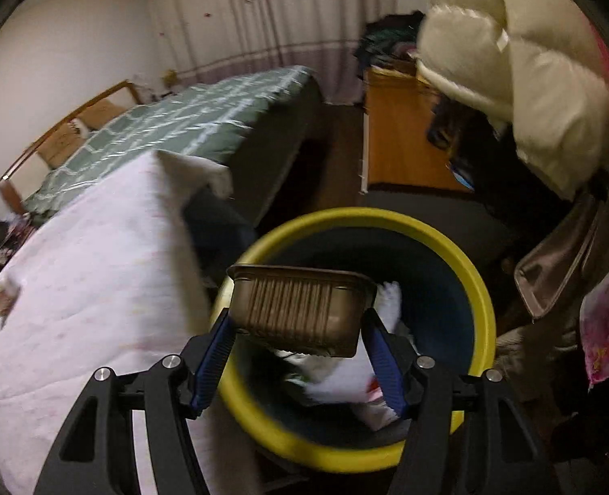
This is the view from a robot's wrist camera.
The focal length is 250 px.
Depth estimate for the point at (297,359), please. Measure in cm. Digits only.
21.1
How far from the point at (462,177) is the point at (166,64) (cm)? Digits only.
363.6
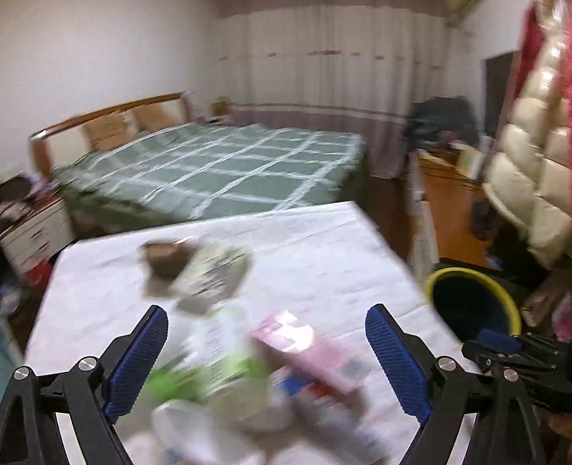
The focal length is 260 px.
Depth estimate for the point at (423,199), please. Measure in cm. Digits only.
123.4
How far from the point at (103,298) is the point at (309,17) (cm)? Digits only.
340.8
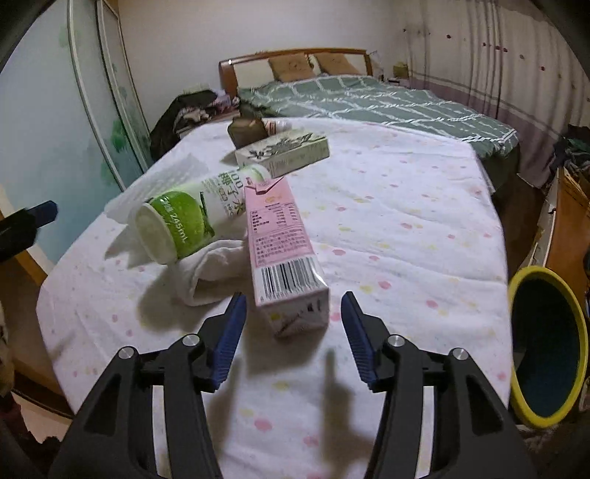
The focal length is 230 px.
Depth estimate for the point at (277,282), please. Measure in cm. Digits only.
11.9
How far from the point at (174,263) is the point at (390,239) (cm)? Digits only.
18.2
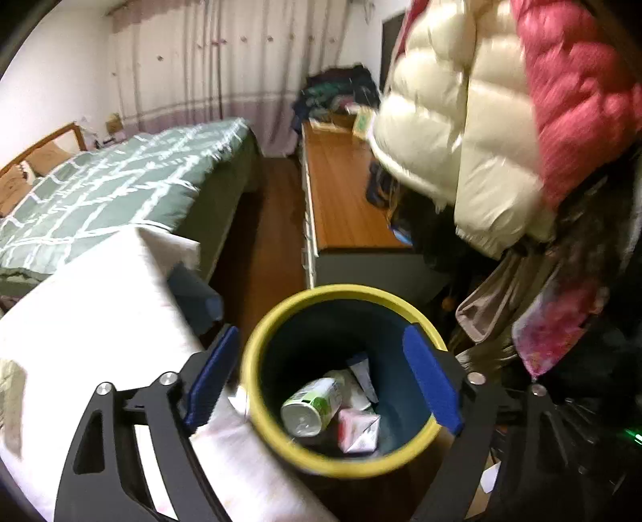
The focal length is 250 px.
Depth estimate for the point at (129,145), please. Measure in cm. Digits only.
139.8
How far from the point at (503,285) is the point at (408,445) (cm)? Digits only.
25.0
